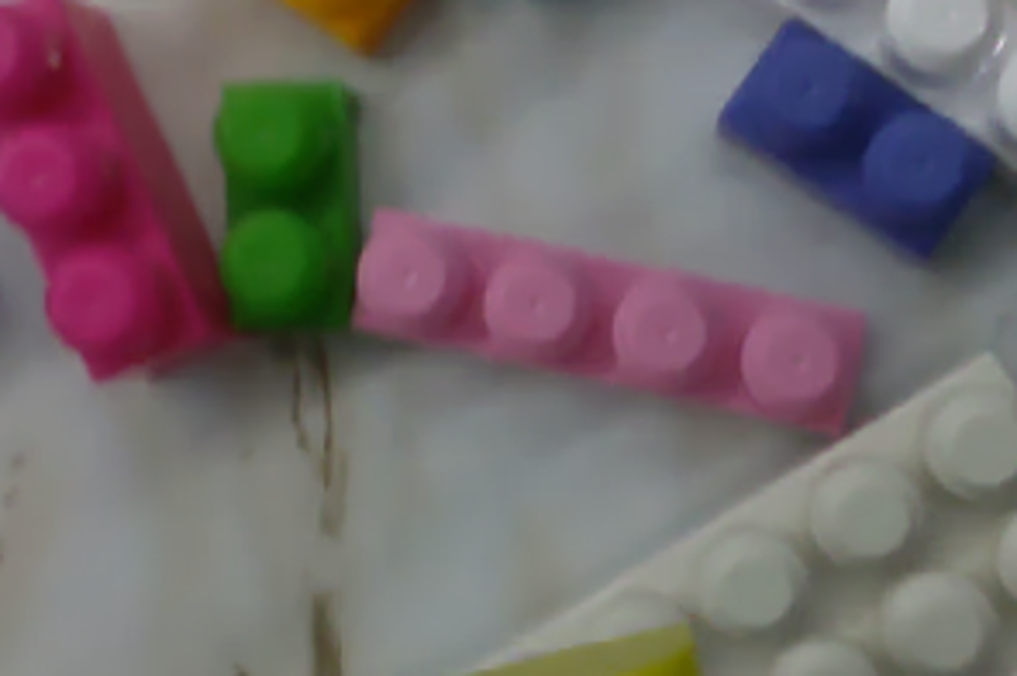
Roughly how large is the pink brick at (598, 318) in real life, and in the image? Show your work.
Actual size ≈ 12.1 cm
Edges: (359, 265), (857, 376)
Size in the image = √((857 − 359)² + (376 − 265)²) = 510 px
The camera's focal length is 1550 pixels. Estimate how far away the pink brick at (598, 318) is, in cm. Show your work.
Distance from the camera = focal length × actual size / size in the image = 1550 × 12.1 / 510 = 36.8 cm
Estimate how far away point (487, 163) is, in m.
0.408
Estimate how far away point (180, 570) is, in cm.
41.4
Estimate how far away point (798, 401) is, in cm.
36.7
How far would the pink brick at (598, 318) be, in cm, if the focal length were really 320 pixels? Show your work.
Distance from the camera = focal length × actual size / size in the image = 320 × 12.1 / 510 = 7.6 cm
